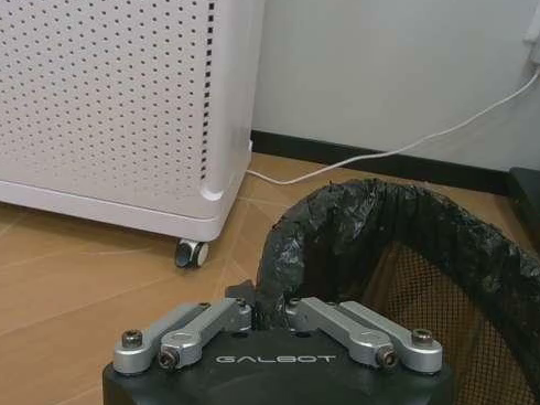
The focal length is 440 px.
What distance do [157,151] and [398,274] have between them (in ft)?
1.43

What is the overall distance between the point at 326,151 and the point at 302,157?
6.3cm

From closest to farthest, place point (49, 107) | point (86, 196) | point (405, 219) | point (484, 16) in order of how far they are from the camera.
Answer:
point (405, 219), point (49, 107), point (86, 196), point (484, 16)

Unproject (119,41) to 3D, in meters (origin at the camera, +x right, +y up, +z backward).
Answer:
(-0.196, 0.210, -0.548)

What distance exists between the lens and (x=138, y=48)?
550mm

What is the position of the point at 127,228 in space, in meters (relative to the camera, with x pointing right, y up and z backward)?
(-0.265, -0.049, -0.790)

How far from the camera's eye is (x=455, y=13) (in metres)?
0.91

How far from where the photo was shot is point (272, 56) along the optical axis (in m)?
1.01

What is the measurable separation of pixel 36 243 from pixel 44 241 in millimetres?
13

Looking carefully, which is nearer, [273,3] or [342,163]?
[273,3]

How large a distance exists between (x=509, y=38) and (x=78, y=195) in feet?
2.96

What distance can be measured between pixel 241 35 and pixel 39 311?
0.49m

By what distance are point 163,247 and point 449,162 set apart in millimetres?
714

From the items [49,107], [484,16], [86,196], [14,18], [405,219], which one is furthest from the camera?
[484,16]

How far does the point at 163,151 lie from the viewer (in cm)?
62.2

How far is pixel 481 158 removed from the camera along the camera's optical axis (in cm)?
105.7

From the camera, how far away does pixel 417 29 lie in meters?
0.94

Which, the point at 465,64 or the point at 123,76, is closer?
the point at 123,76

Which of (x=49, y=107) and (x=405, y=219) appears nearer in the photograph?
(x=405, y=219)

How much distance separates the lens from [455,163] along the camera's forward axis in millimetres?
1071

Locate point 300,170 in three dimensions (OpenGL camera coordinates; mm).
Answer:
(73, 79, -1078)

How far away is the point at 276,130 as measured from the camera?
3.623 ft

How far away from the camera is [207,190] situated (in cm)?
65.6
